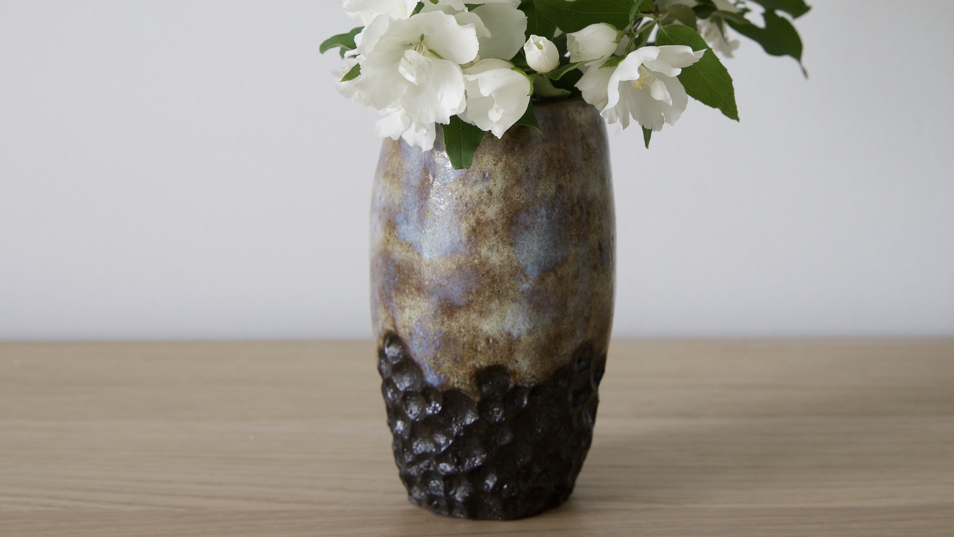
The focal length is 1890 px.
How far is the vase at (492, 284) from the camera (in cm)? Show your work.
Edge pixels: (536, 105), (536, 513)
True size ≈ 18.7 cm
Apparent size = 513 − 105 = 408 px
Distance = focal length × true size ÷ apparent size = 1890 × 18.7 ÷ 408 = 86.6 cm
